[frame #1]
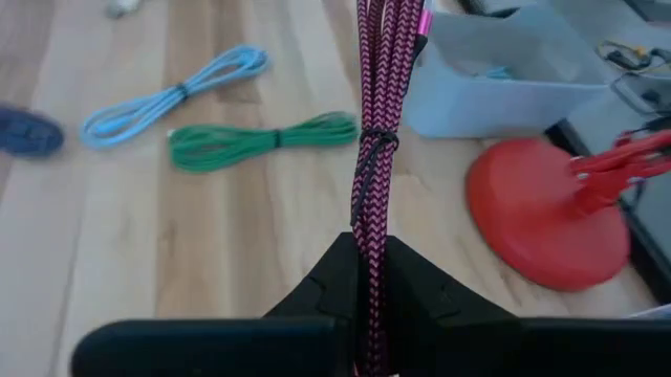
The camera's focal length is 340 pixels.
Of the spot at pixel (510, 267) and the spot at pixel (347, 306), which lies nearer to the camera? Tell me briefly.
That's the spot at pixel (347, 306).
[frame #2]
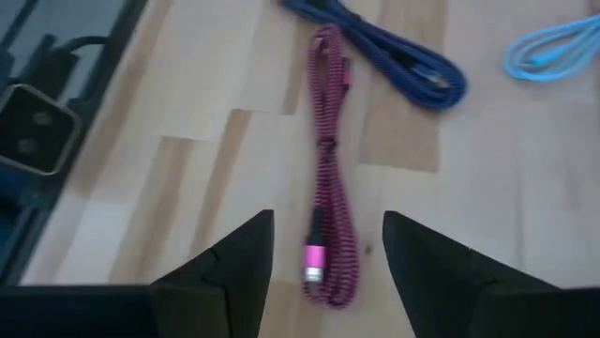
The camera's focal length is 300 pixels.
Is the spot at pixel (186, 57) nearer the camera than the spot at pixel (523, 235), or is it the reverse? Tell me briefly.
The spot at pixel (523, 235), it seems.
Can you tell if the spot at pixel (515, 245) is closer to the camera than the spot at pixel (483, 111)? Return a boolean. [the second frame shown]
True
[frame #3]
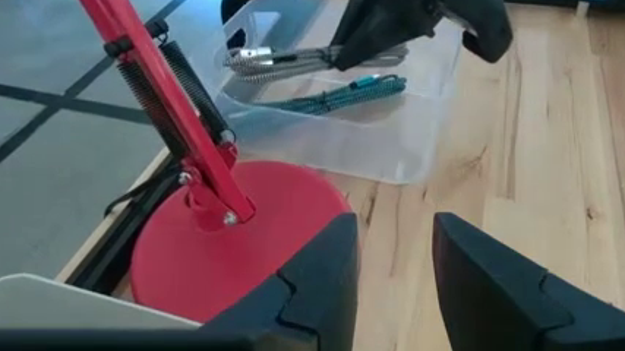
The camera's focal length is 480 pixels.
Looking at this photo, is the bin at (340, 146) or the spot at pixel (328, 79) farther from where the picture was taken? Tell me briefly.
It would be the spot at pixel (328, 79).
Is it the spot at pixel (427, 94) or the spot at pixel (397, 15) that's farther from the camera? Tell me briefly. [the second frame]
The more distant is the spot at pixel (397, 15).
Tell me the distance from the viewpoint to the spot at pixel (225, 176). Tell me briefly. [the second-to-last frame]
Roughly 192 millimetres.
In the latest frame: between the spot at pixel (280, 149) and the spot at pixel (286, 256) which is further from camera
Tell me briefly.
The spot at pixel (280, 149) is farther.
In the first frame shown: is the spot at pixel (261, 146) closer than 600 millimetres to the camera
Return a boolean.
True
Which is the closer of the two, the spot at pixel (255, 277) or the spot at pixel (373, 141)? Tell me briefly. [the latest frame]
Going with the spot at pixel (255, 277).
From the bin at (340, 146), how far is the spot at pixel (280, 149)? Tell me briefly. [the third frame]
Just about 52 millimetres.
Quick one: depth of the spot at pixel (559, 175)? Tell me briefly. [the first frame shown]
I'd estimate 318 millimetres.
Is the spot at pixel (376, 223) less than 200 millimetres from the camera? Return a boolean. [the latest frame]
False
